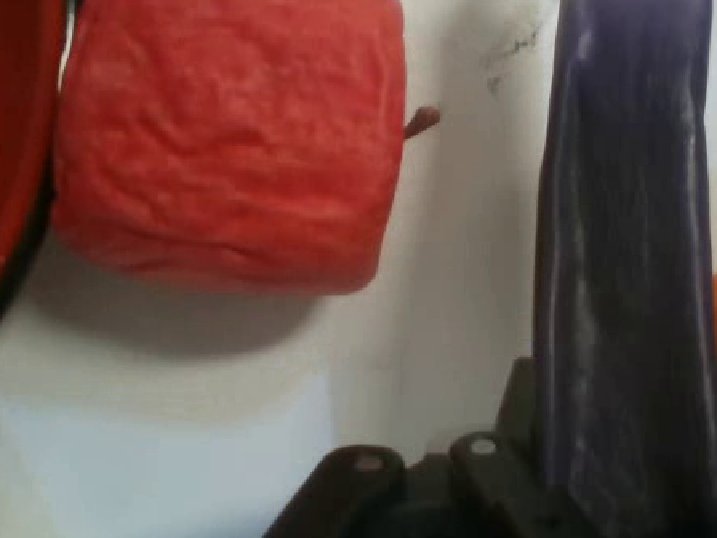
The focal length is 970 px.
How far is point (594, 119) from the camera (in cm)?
15.7
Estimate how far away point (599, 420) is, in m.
0.15
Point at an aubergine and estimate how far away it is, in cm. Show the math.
Pixel: (634, 426)
Opposite edges: (540, 210), (708, 205)
Size in pixels = sqrt((708 - 540)**2 + (210 - 205)**2) = 168 px
True size ~ 2.7 cm
Distance = focal length * true size / size in pixels = 970 * 2.7 / 168 = 15.6 cm
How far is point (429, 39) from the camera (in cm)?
24.1
